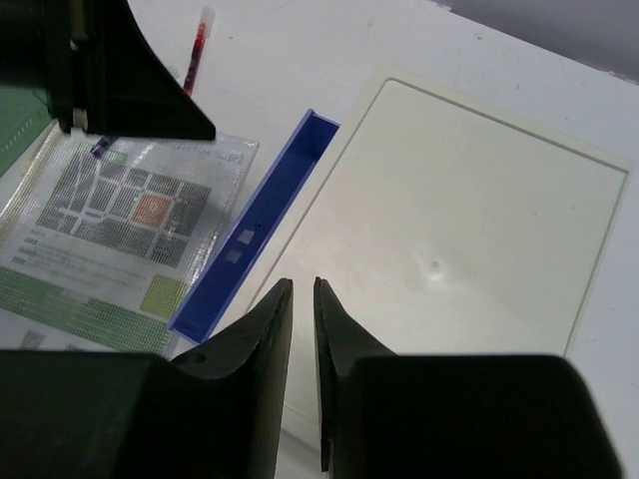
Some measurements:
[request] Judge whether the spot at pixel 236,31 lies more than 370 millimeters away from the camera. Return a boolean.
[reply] true
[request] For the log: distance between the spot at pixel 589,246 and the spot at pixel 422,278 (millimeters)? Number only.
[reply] 94
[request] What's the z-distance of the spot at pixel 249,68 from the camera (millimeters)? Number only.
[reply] 468
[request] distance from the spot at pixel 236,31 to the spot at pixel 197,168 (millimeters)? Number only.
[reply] 199
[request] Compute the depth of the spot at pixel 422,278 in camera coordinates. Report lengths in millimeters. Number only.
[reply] 211
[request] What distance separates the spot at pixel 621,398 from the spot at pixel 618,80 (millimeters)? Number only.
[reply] 346
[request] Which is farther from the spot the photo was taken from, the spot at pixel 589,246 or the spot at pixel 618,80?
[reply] spot at pixel 618,80
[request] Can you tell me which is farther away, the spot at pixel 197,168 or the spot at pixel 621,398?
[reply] spot at pixel 197,168
